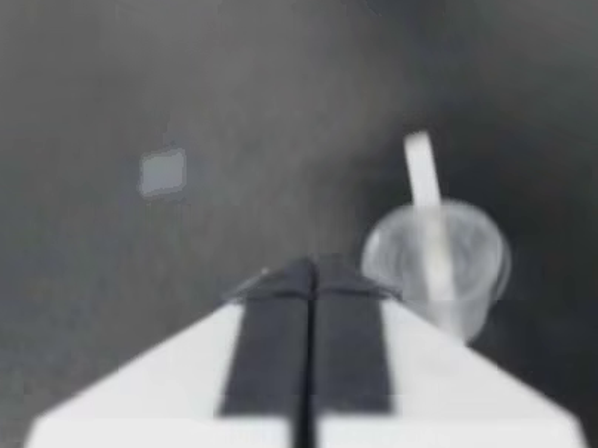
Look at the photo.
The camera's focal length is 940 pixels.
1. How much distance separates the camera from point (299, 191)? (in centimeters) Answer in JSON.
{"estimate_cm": 37.3}
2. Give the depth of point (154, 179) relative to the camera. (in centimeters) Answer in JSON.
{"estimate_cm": 39.8}
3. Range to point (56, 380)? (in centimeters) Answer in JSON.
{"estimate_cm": 33.8}
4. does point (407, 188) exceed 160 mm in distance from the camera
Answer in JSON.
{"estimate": true}
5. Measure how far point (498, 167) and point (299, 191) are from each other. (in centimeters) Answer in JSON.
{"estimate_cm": 7.7}
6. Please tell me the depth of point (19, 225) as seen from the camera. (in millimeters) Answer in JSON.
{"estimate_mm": 398}
